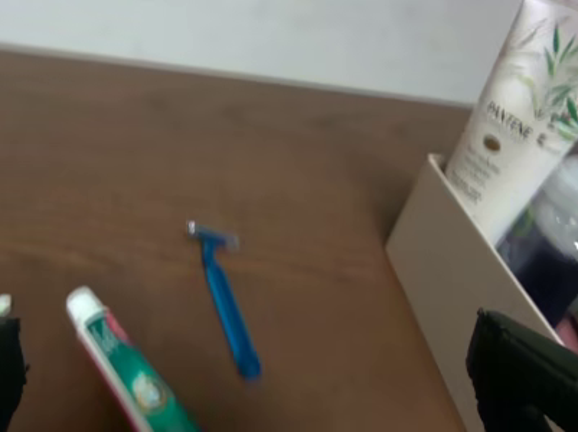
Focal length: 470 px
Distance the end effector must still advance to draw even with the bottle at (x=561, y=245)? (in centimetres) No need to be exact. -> 15 cm
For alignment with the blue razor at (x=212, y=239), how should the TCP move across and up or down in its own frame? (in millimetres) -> 18 mm left and 128 mm down
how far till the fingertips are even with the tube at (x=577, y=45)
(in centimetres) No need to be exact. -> 17 cm
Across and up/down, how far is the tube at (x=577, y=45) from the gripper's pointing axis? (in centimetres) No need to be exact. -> 17 cm right and 3 cm up
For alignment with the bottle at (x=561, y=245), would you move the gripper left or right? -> Right
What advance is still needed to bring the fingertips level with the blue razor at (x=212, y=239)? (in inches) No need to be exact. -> 9 in
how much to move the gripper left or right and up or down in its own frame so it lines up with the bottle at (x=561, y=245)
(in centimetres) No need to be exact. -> 19 cm right and 8 cm down
